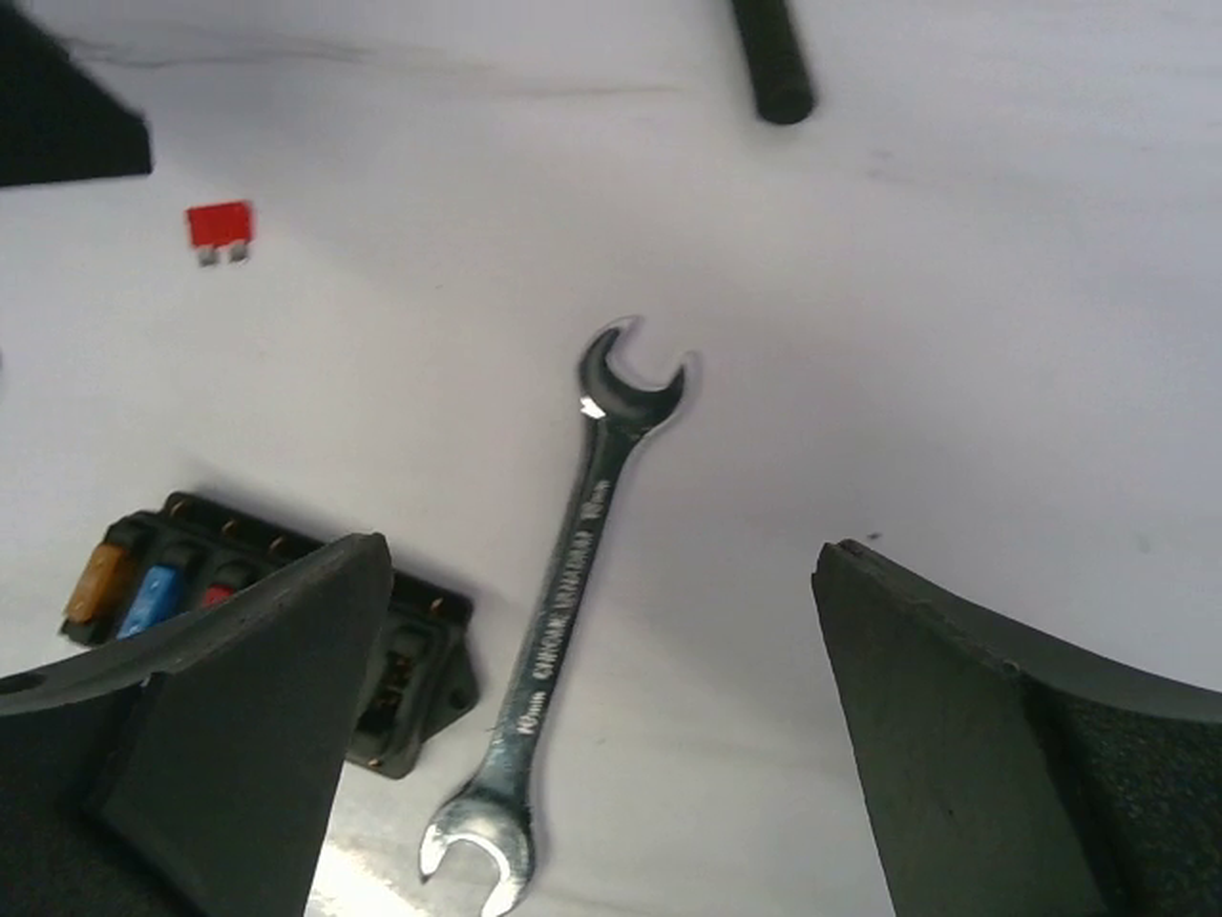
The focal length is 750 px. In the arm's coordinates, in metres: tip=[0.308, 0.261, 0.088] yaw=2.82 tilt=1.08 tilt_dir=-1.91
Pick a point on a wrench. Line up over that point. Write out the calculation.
Wrench: at (485, 816)
Going straight down, the gripper lands at: (594, 573)
Error right in the image ~ -0.030 m
Error up in the image ~ -0.066 m
Image right, in the arm's axes = (cos(yaw), sin(yaw)) = (cos(2.82), sin(2.82)) = (-0.949, 0.316)
Image up, in the arm's axes = (-sin(yaw), cos(yaw)) = (-0.316, -0.949)
Move = error right * image right + error up * image up = -0.030 * (-0.949, 0.316) + (-0.066) * (-0.316, -0.949) = (0.049, 0.053) m
Target = tip + move = (0.308, 0.261) + (0.049, 0.053) = (0.357, 0.314) m
Distance to move = sqrt(0.049**2 + 0.053**2) = 0.072 m
Lined up before moving (within 0.02 m)? 0.072 >= 0.02, so no
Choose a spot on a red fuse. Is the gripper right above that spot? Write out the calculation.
Red fuse: at (222, 228)
Going straight down, the gripper lands at: (594, 573)
Error right in the image ~ -0.118 m
Error up in the image ~ 0.109 m
Image right, in the arm's axes = (cos(yaw), sin(yaw)) = (cos(2.82), sin(2.82)) = (-0.949, 0.316)
Image up, in the arm's axes = (-sin(yaw), cos(yaw)) = (-0.316, -0.949)
Move = error right * image right + error up * image up = -0.118 * (-0.949, 0.316) + 0.109 * (-0.316, -0.949) = (0.078, -0.141) m
Target = tip + move = (0.308, 0.261) + (0.078, -0.141) = (0.386, 0.120) m
Distance to move = sqrt(0.078**2 + (-0.141)**2) = 0.161 m
Lined up (within 0.02 m)? 0.161 >= 0.02, so no
